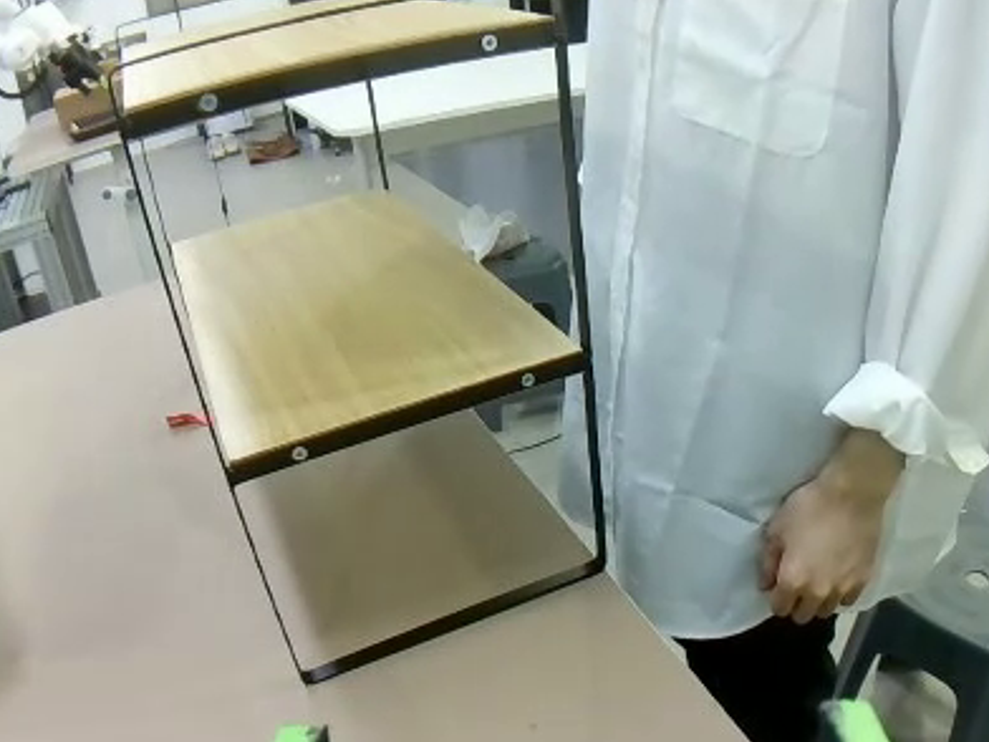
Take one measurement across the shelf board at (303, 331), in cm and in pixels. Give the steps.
Real size ≈ 19.6 cm
Endpoints: (199, 365), (484, 272)
Size in pixels = sqrt((484 - 199)^2 + (365 - 272)^2) = 300 px
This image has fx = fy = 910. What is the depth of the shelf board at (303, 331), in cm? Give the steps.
Distance from the camera = focal length * real size / size in pixels = 910 * 19.6 / 300 = 59.5 cm
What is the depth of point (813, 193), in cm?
55.1
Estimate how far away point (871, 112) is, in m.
0.514
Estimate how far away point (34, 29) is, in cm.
201.3
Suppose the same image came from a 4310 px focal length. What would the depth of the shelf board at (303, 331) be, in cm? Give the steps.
Distance from the camera = focal length * real size / size in pixels = 4310 * 19.6 / 300 = 281.6 cm
